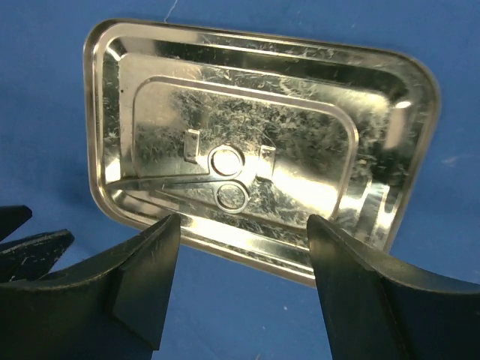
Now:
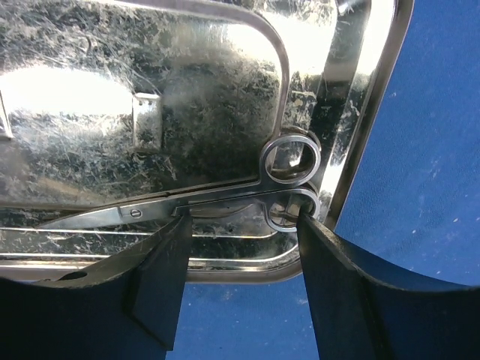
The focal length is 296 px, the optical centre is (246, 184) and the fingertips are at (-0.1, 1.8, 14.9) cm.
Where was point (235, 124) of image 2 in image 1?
[318, 170]
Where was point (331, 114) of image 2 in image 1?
[385, 172]
